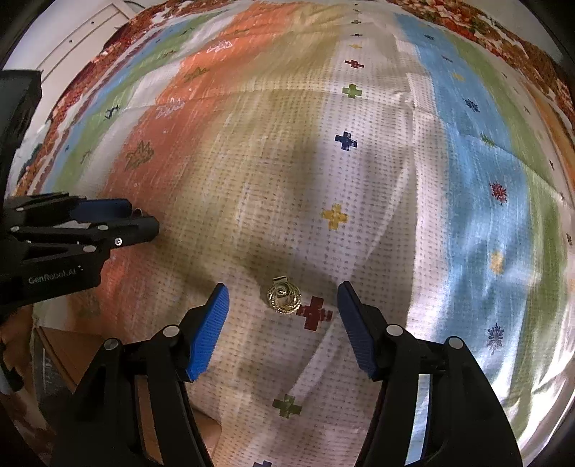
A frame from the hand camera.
Please determine whether the point at (310, 356) is closer to the camera than the point at (234, 217).
[A] No
[B] Yes
=> B
Depth ordering question: the point at (157, 190) in front of the point at (382, 258) relative to the camera?
[A] Yes
[B] No
=> B
Of the point at (208, 53) and the point at (263, 329), is the latter farther from the camera?
[A] Yes
[B] No
=> B
What's the distance from my viewpoint to the dark red cross at (315, 311)?
[A] 11.6 centimetres
[B] 7.7 centimetres
=> A
